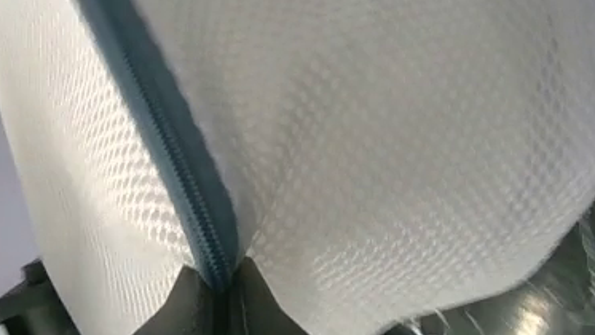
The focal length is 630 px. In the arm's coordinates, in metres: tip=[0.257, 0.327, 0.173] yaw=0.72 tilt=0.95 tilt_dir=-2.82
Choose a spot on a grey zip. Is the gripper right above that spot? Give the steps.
Grey zip: at (165, 134)
Going straight down, the gripper lands at: (564, 93)
Offset right in the image ≈ -0.001 m
Offset up in the image ≈ 0.038 m (measured parallel to the ground, though from here the point appears below the landing spot)
Image right, in the arm's axes = (cos(yaw), sin(yaw)) = (cos(0.72), sin(0.72)) = (0.752, 0.659)
Image up, in the arm's axes = (-sin(yaw), cos(yaw)) = (-0.659, 0.752)
Move = offset right × image right + offset up × image up = -0.001 × (0.752, 0.659) + 0.038 × (-0.659, 0.752) = (-0.026, 0.028) m
New position = tip + move = (0.257, 0.327) + (-0.026, 0.028) = (0.231, 0.355) m
Distance to move = √((-0.026)² + 0.028²) = 0.038 m
Lined up (within 0.02 m)? 0.038 ≥ 0.02, so no
